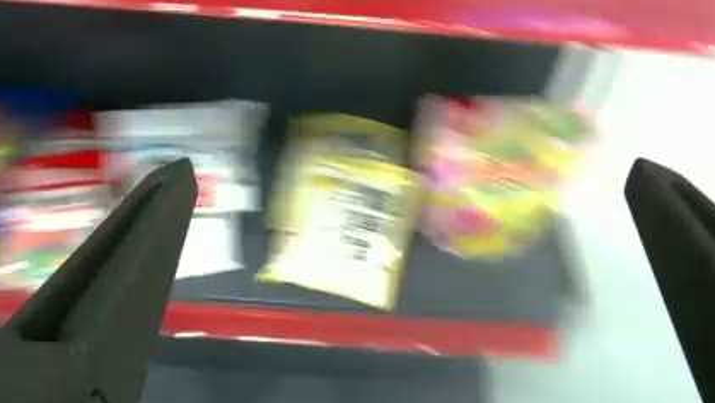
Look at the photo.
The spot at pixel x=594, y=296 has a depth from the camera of 1.204 m.
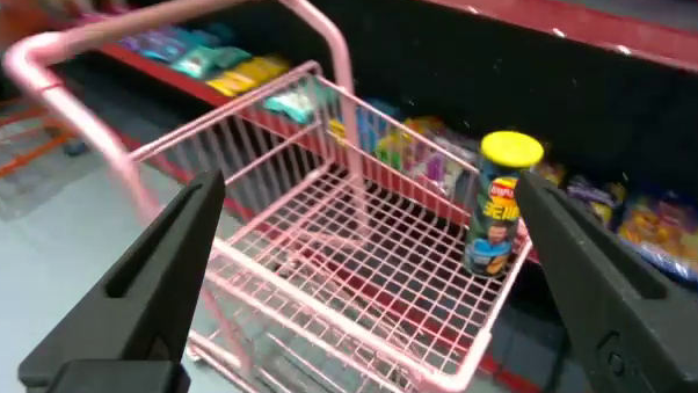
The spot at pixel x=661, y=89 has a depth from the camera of 0.746 m.
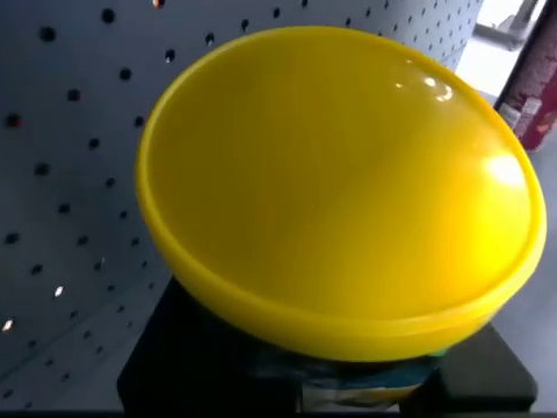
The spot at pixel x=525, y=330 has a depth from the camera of 0.276 m.
